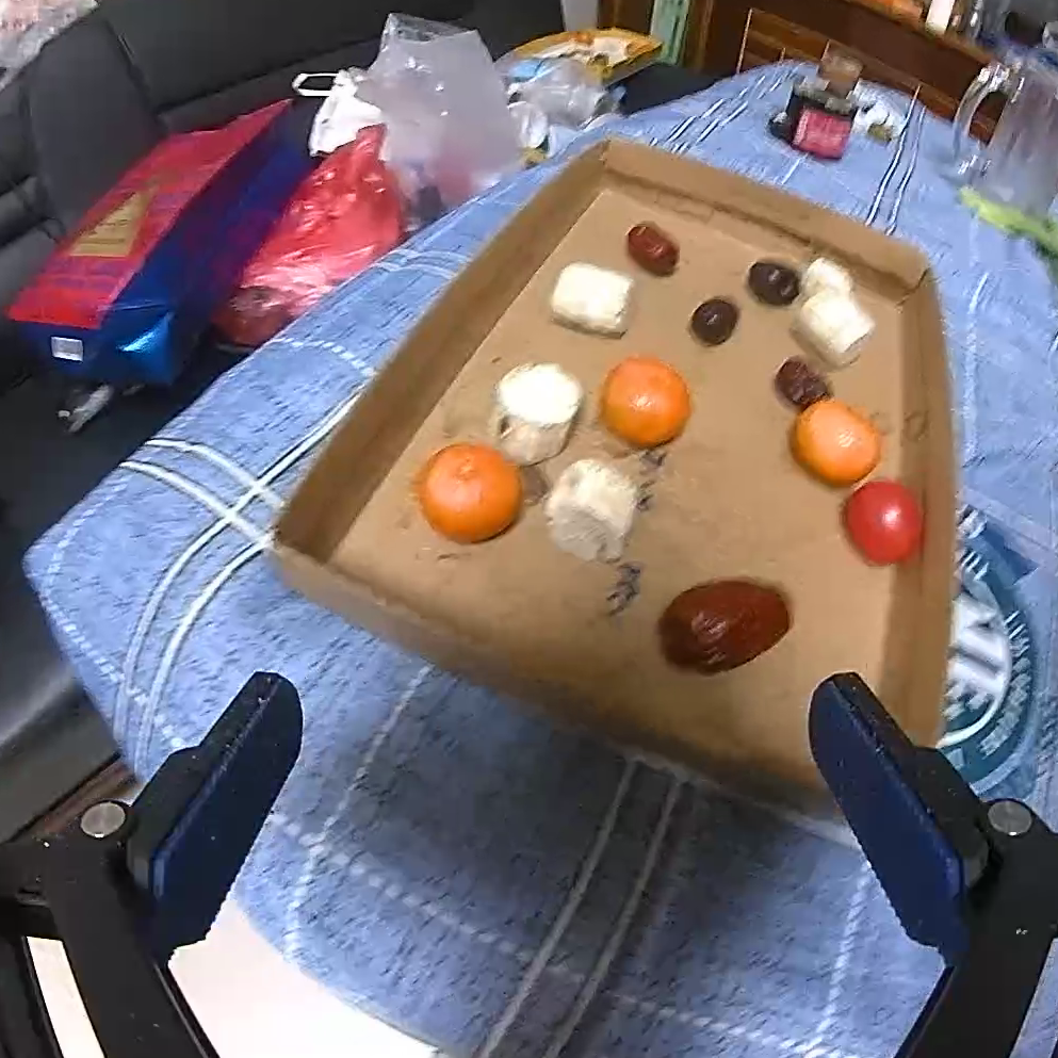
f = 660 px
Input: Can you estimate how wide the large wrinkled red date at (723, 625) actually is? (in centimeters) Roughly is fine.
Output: Approx. 3 centimeters
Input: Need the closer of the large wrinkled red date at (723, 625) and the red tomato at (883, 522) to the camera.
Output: The large wrinkled red date
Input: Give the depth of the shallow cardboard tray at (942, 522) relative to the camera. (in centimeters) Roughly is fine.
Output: Approx. 21 centimeters
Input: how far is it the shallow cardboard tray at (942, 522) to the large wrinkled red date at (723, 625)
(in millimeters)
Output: Approx. 102 millimeters
